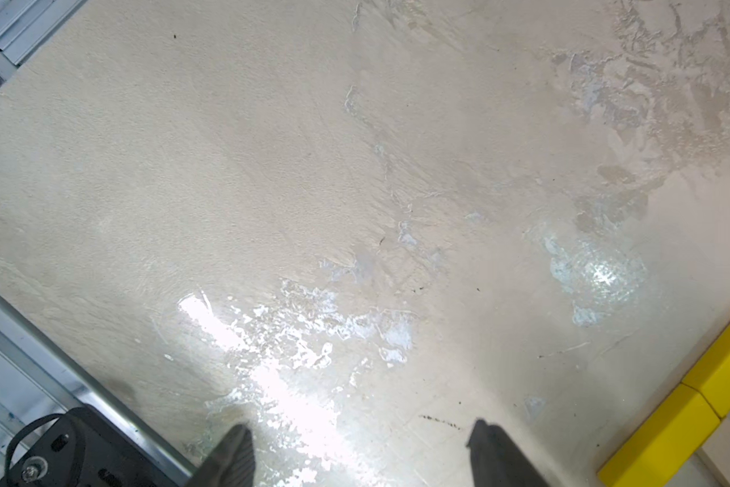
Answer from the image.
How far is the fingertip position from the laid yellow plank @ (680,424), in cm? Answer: About 28.8 cm.
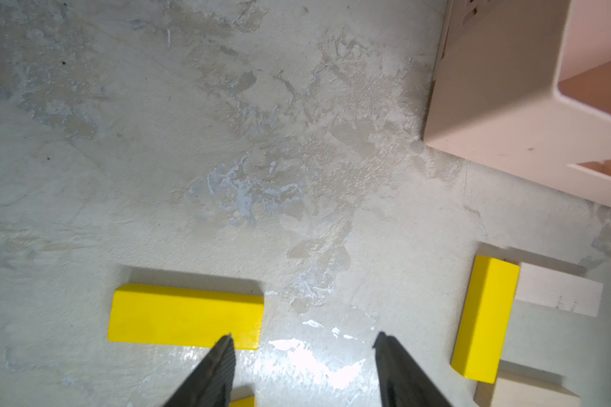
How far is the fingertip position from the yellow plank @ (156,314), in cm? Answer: About 11.3 cm.
